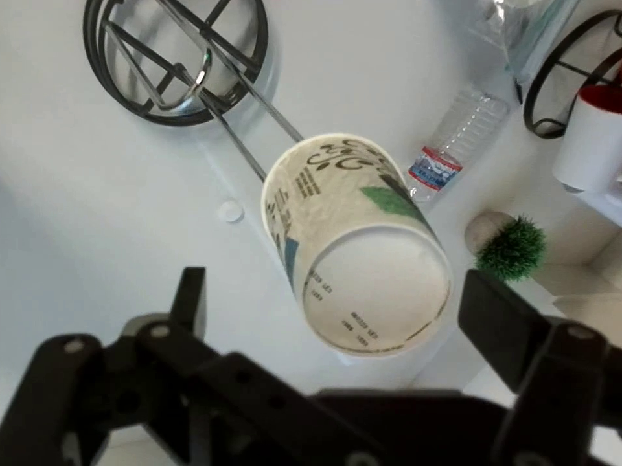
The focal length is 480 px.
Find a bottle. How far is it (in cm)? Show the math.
Pixel: (451, 148)
Opposite edges: (434, 133), (476, 161)
Size in pixels = sqrt((476 - 434)**2 + (161 - 133)**2) = 50 px
Actual size ~ 6.6 cm
Depth = focal length * actual size / size in pixels = 480 * 6.6 / 50 = 63.4 cm
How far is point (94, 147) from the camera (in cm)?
48.2
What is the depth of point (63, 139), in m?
0.466
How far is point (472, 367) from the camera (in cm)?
109.9
